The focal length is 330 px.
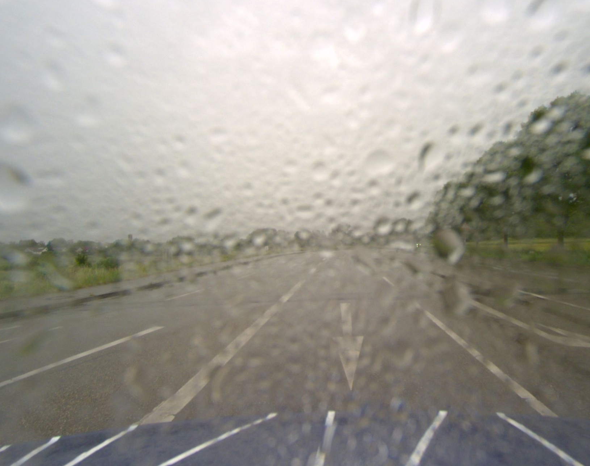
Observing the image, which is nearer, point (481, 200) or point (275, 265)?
point (275, 265)

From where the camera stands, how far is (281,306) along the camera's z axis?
8.88 metres

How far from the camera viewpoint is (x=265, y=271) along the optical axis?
20679 mm

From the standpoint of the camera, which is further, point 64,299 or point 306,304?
point 64,299

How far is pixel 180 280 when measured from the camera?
1749 centimetres

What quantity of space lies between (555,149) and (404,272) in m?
15.8

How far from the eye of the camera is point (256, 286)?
44.9 feet

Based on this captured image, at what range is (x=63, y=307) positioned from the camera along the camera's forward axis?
11152 millimetres

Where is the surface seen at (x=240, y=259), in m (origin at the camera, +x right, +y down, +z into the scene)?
(-5.17, 2.68, 33.53)

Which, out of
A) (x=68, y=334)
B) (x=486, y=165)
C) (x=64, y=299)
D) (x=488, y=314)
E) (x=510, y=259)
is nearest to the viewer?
(x=488, y=314)

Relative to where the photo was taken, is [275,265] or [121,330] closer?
[121,330]

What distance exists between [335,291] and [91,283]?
11.0m

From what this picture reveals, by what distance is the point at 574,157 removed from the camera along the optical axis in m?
20.5

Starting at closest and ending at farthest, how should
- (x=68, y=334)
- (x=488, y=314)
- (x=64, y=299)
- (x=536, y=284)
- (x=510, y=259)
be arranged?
1. (x=488, y=314)
2. (x=68, y=334)
3. (x=536, y=284)
4. (x=64, y=299)
5. (x=510, y=259)

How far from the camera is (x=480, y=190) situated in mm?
31809

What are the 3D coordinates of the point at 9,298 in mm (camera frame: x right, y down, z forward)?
(-9475, 2244, 12229)

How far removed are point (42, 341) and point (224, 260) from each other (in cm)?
2281

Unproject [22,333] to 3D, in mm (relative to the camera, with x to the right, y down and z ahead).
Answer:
(-6025, 2282, 8087)

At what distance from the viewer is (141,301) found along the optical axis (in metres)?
12.0

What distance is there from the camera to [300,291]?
37.7ft

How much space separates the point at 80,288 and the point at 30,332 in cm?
689

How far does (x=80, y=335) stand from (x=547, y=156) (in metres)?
27.9

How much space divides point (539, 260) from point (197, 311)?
19144 millimetres
